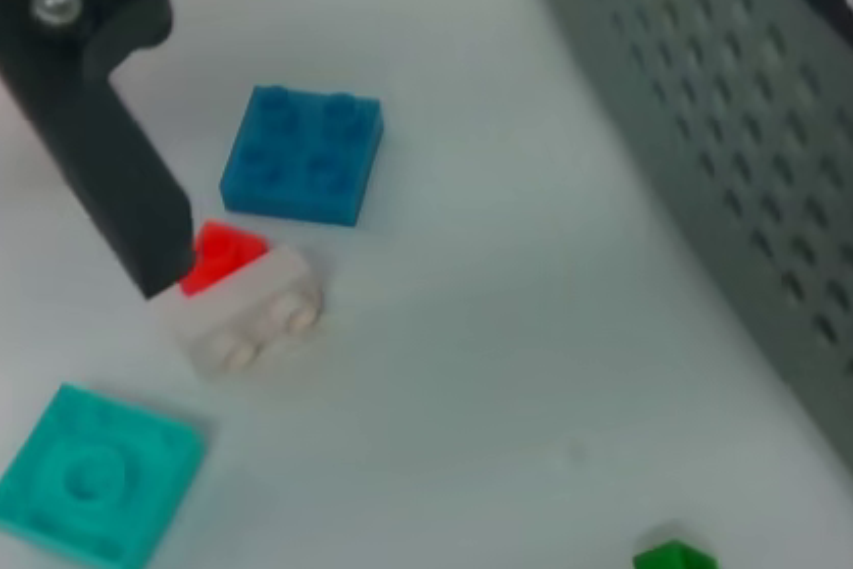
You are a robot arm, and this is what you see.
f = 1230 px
To drag a cursor across this photo from the blue block at 94,486 to the small red block at 225,247, which way would you move the mouse, left or right? Return JSON.
=> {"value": "right"}
If the blue block at 94,486 and the small red block at 225,247 were accidentally swapped, on which side of the small red block at 225,247 would the blue block at 94,486 then be, left or right? Return JSON.
=> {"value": "right"}
